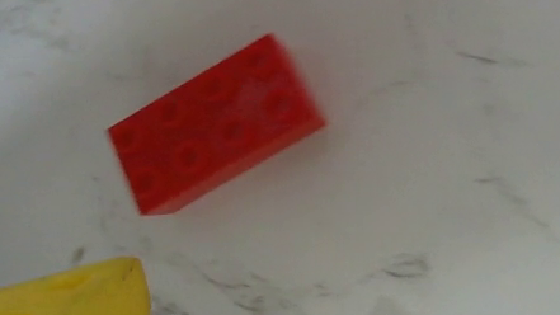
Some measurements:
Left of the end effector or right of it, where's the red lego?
left
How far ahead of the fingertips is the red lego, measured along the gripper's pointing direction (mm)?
67 millimeters
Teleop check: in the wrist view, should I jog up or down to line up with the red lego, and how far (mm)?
up 4 millimeters
